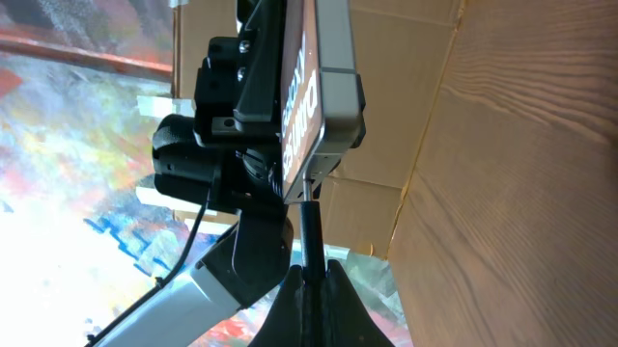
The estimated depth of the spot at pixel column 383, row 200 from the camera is 80.9 centimeters.
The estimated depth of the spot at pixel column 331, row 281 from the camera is 7.9 centimeters.
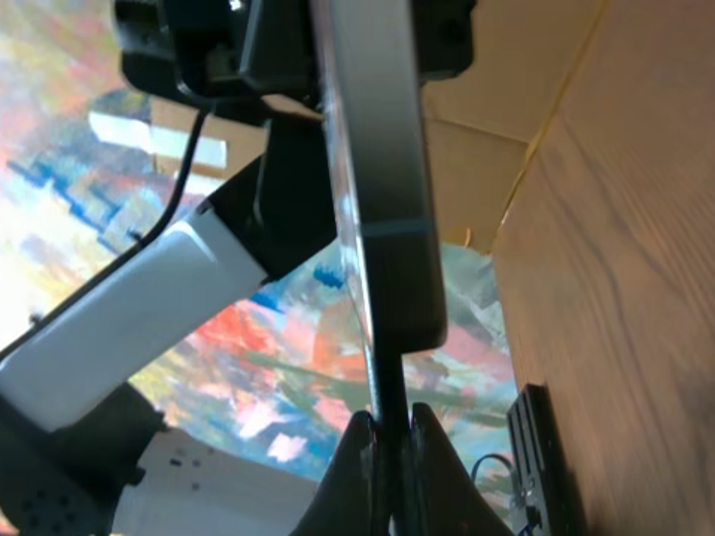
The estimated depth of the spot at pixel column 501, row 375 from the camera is 105.5 centimeters.
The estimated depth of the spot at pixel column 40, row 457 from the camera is 29.5 centimeters.
